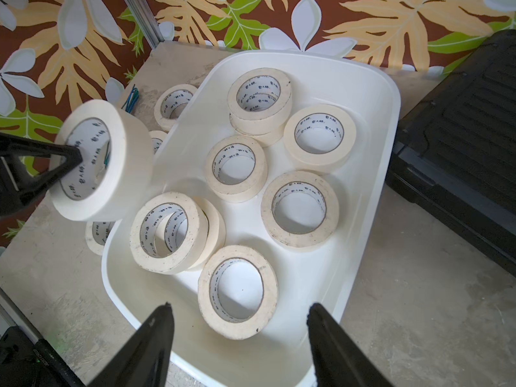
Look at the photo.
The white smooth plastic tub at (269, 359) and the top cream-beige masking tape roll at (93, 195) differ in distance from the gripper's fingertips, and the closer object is the top cream-beige masking tape roll.
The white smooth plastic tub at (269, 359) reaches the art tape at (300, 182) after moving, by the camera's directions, 58mm to the right, 219mm up and 63mm forward.
